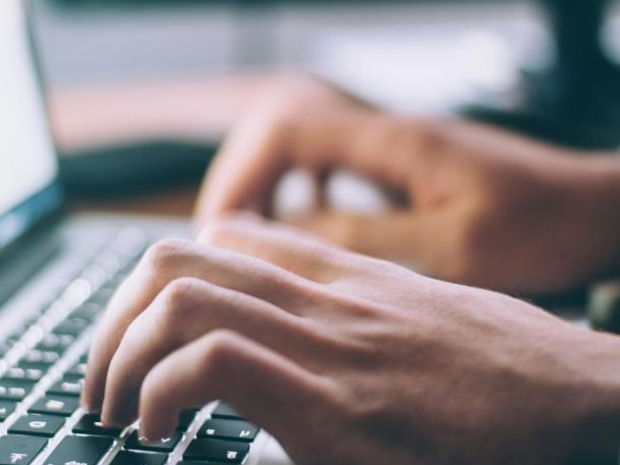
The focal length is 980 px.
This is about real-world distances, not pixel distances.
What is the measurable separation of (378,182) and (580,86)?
324 millimetres

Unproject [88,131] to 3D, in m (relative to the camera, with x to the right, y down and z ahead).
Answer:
(-0.21, -0.09, 0.90)

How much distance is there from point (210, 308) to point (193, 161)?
457 millimetres

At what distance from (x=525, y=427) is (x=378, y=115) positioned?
1.07ft

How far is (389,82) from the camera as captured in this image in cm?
91

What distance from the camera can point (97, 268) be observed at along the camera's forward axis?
0.58 m

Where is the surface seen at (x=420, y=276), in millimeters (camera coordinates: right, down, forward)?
(45, 18, 408)

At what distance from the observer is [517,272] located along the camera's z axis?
57 cm

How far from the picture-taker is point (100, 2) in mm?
799

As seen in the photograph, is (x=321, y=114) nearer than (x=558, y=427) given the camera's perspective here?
No

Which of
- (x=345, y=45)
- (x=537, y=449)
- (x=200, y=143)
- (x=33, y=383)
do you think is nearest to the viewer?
(x=537, y=449)

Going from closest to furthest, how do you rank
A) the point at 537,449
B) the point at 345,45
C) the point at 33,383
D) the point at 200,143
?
the point at 537,449
the point at 33,383
the point at 200,143
the point at 345,45

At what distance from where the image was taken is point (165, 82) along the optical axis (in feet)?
3.58

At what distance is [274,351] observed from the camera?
1.14ft

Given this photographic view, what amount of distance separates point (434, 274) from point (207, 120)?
422 mm

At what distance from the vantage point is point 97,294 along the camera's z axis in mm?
532

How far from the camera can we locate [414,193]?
59cm

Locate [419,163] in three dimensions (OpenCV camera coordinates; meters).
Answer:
(0.06, -0.04, 0.59)

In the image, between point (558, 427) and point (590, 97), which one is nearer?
point (558, 427)

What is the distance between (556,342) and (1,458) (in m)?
0.21

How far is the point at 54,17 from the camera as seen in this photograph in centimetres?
120

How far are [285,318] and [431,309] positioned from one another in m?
0.06

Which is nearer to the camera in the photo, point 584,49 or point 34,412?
point 34,412
